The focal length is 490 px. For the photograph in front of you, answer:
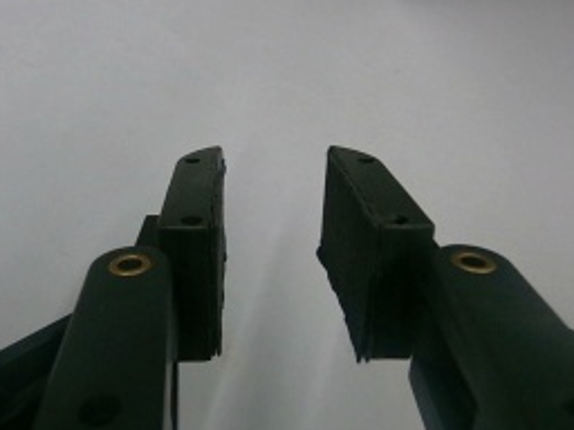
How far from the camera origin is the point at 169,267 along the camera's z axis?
0.074m

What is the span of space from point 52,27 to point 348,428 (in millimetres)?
174

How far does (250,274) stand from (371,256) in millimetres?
72

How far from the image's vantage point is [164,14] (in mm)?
196

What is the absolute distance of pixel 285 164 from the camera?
0.571 feet

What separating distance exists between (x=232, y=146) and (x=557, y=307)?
124mm

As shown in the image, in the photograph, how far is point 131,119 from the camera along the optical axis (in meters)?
0.167

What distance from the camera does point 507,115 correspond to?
215mm

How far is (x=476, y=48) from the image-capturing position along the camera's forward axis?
23.4 cm

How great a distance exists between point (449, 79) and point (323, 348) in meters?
0.136

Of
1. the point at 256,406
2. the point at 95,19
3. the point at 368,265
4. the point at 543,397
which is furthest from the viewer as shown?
the point at 95,19

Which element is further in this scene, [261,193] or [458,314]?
[261,193]

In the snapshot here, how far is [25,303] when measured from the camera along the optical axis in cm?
12.9

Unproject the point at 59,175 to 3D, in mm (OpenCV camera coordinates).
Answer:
(-73, -13, 150)

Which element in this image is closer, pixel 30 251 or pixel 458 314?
pixel 458 314

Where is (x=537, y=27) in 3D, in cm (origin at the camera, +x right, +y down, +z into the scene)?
(12.4, -9.4, 25.3)

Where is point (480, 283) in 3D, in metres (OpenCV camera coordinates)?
(0.028, 0.010, 0.074)

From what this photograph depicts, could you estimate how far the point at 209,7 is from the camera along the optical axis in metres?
0.205

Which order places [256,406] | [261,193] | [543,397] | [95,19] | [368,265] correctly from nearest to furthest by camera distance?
[543,397], [368,265], [256,406], [261,193], [95,19]

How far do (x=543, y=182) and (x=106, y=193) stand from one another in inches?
6.53

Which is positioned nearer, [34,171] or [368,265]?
[368,265]

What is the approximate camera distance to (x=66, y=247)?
13.9 cm

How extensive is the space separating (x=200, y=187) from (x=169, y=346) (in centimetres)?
3.8
